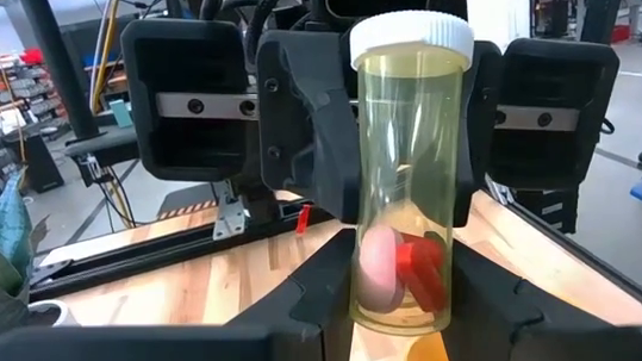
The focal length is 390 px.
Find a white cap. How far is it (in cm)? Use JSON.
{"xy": [430, 27], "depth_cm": 7.6}
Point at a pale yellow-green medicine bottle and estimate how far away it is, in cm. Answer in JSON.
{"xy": [411, 45], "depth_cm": 7.7}
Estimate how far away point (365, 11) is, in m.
0.16
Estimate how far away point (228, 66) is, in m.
0.15
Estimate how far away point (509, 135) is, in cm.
16.8
